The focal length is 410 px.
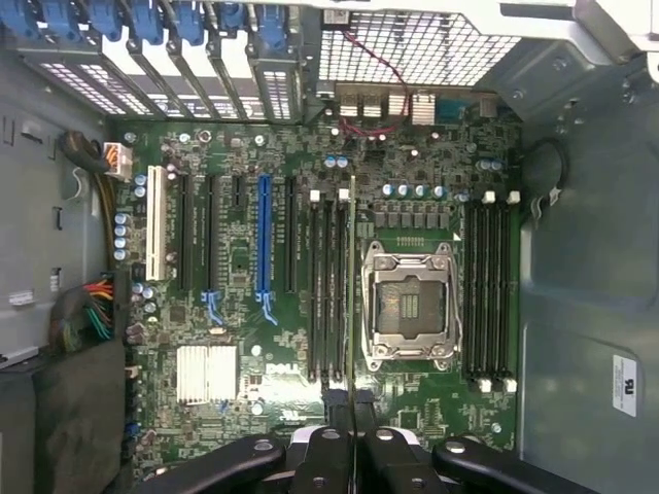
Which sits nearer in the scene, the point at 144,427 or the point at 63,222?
the point at 63,222

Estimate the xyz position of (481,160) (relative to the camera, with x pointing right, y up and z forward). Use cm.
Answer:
(12.4, 7.5, 32.9)

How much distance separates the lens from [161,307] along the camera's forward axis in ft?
1.031

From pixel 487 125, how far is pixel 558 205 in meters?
0.090

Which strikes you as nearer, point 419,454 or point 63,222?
point 419,454

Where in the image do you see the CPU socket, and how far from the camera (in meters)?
(411, 309), 0.323 meters

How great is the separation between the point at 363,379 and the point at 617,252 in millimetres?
194

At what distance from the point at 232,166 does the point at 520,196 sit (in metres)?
0.235

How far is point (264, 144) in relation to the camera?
320mm

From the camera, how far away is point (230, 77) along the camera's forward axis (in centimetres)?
23.8

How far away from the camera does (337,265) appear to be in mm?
321

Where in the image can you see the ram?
(352, 287)

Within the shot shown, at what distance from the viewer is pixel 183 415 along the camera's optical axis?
315 millimetres

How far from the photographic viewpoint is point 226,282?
317 millimetres

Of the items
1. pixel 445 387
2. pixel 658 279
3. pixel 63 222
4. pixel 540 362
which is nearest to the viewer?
pixel 658 279

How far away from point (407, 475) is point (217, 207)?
270mm

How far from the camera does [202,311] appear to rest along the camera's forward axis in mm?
316

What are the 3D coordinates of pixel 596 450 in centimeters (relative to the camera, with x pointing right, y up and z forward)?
(15.9, -11.8, 23.8)

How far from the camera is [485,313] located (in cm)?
32.8
